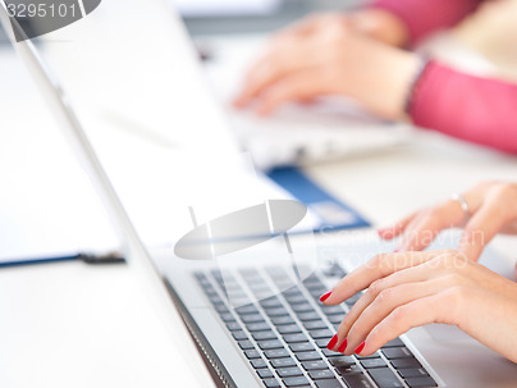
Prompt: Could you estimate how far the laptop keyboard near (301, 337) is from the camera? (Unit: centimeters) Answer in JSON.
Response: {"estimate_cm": 104.1}

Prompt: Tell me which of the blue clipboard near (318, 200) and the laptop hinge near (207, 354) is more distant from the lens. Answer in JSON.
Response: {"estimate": "blue clipboard"}

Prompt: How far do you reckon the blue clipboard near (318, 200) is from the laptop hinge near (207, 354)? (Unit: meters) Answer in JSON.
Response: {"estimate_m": 0.418}

